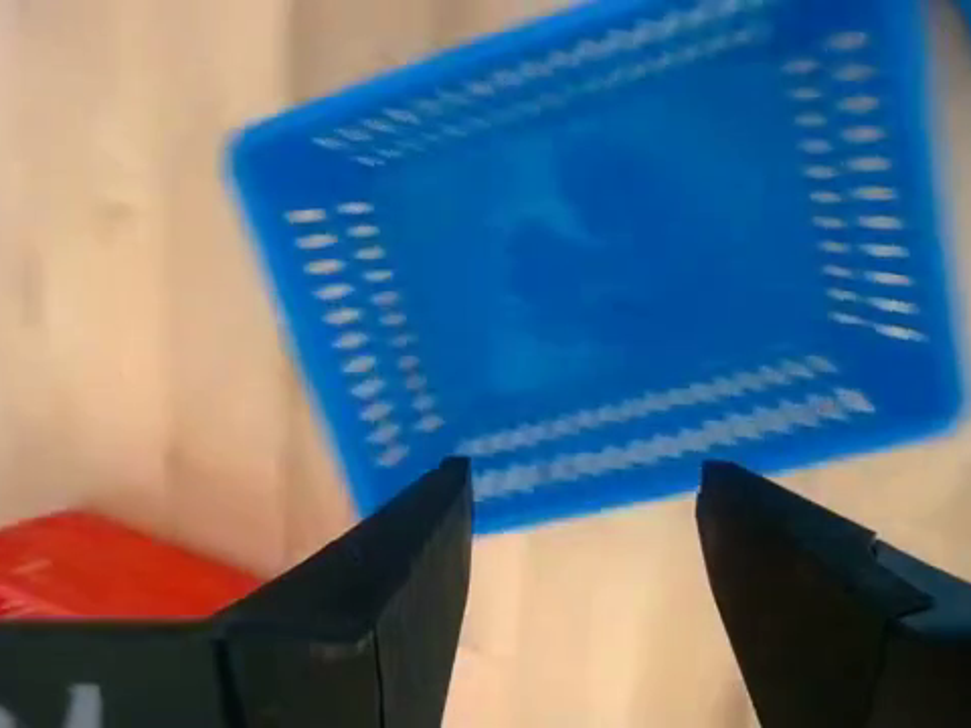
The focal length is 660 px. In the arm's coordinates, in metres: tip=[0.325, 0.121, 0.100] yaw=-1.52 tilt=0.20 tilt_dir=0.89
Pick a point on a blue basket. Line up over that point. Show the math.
Blue basket: at (620, 263)
Going straight down, the gripper lands at: (615, 355)
Offset right in the image ≈ 0.000 m
Offset up in the image ≈ 0.029 m
Image right, in the arm's axes = (cos(yaw), sin(yaw)) = (cos(-1.52), sin(-1.52)) = (0.051, -0.999)
Image up, in the arm's axes = (-sin(yaw), cos(yaw)) = (0.999, 0.051)
Move = offset right × image right + offset up × image up = 0.000 × (0.051, -0.999) + 0.029 × (0.999, 0.051) = (0.029, 0.001) m
Target = tip + move = (0.325, 0.121) + (0.029, 0.001) = (0.354, 0.122) m
Length of the move = √(0.029² + 0.001²) = 0.029 m
Lined up already (within 0.02 m)? 0.029 ≥ 0.02, so no
